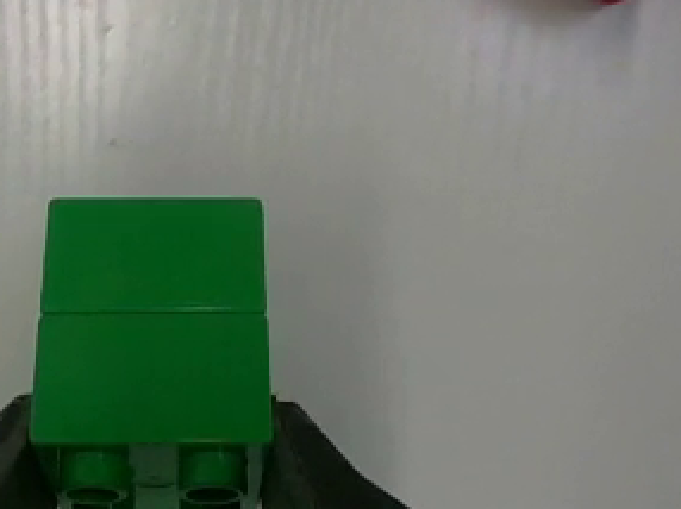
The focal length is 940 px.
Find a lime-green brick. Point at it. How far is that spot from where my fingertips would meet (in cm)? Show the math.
Where the fingertips would meet: pixel (159, 426), depth ≈ 14.9 cm
Lime-green brick: pixel (122, 255), depth ≈ 13.2 cm
Forward = object depth − fingertip depth = 13.2 − 14.9 = -1.7 cm
Right of the fingertips ≈ -0.5 cm
Down from the fingertips ≈ -2.6 cm
Total distance = √(forward² + right² + down²) = √((-1.7)² + (-0.5)² + (-2.6)²) = 3.1 cm
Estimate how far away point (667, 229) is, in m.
0.178
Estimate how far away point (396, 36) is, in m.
0.169
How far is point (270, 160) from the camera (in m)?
0.171
